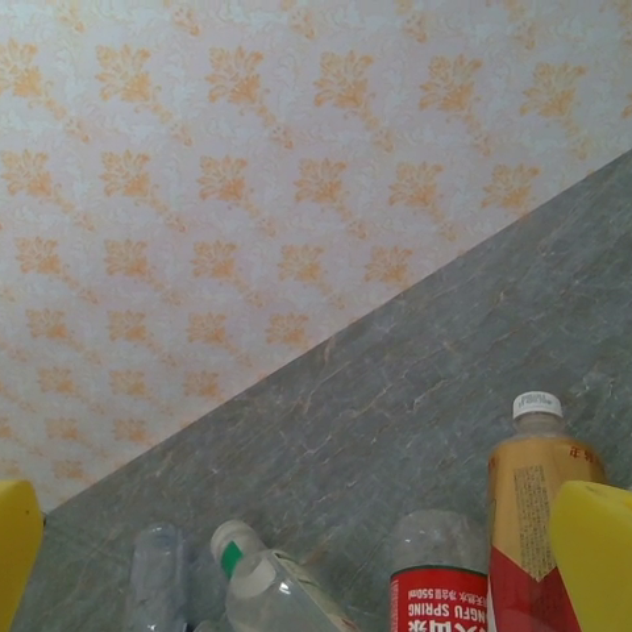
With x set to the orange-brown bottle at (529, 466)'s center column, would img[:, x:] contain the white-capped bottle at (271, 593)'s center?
No
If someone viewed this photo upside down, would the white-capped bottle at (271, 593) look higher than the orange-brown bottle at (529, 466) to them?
Yes
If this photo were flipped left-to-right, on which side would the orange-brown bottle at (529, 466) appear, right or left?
Left
